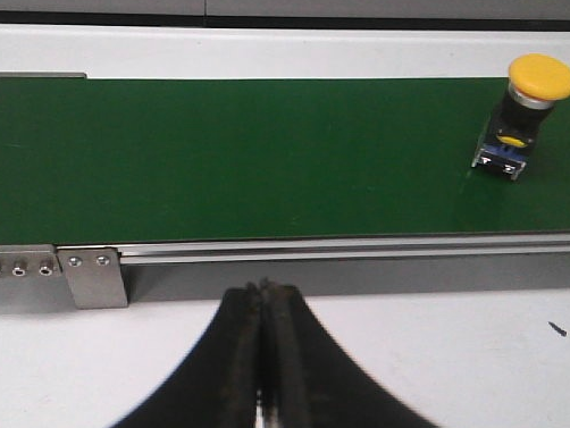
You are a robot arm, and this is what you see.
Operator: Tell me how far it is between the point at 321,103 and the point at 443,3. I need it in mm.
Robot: 264
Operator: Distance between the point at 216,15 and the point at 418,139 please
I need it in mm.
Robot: 287
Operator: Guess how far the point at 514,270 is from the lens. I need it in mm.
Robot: 422
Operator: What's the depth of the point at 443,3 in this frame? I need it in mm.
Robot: 588
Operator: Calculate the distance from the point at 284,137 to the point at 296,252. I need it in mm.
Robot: 88
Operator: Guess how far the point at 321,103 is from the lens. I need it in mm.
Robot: 410
